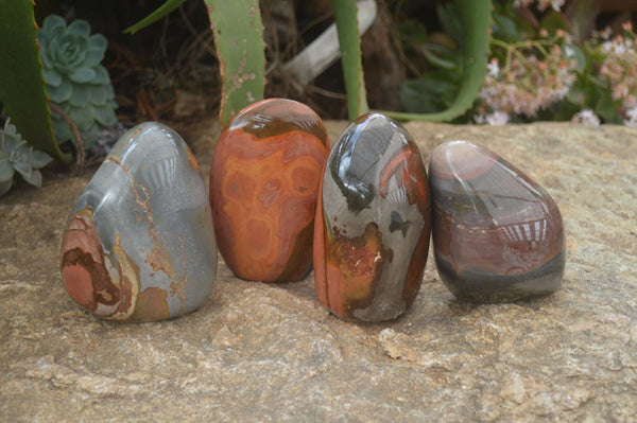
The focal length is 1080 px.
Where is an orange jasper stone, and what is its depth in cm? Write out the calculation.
Location: (268, 190)
Edge pixels: (259, 279), (276, 99)
Apparent size = √((276 − 259)² + (279 − 99)²) = 181 px
Real size ≈ 10.8 cm
Depth = focal length × real size / apparent size = 1080 × 10.8 / 181 = 64.4 cm
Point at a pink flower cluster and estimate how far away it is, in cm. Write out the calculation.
Location: (524, 85)
Edge pixels: (477, 108), (575, 60)
Apparent size = √((575 − 477)² + (108 − 60)²) = 109 px
Real size ≈ 9.5 cm
Depth = focal length × real size / apparent size = 1080 × 9.5 / 109 = 94.1 cm
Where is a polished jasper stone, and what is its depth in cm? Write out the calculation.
Location: (372, 222)
Edge pixels: (363, 319), (378, 113)
Apparent size = √((378 − 363)² + (319 − 113)²) = 207 px
Real size ≈ 11.4 cm
Depth = focal length × real size / apparent size = 1080 × 11.4 / 207 = 59.5 cm
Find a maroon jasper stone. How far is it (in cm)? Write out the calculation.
Location: (493, 226)
Edge pixels: (444, 145), (535, 296)
Apparent size = √((535 − 444)² + (296 − 145)²) = 176 px
Real size ≈ 9.8 cm
Depth = focal length × real size / apparent size = 1080 × 9.8 / 176 = 60.1 cm
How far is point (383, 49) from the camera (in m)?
1.107
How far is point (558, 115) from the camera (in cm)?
102.8
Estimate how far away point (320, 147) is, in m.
0.644
